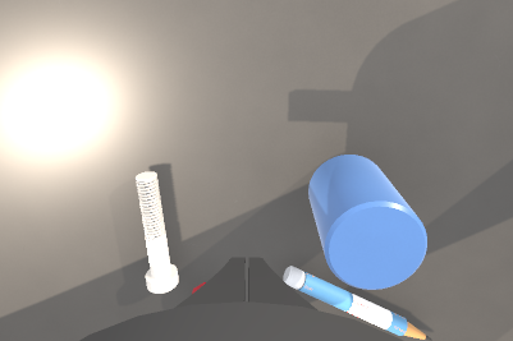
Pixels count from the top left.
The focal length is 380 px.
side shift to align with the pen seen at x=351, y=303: right by 2 in
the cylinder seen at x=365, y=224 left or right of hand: right
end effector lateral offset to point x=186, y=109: left by 1 in
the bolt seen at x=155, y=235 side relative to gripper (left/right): left
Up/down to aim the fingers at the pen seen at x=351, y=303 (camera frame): down
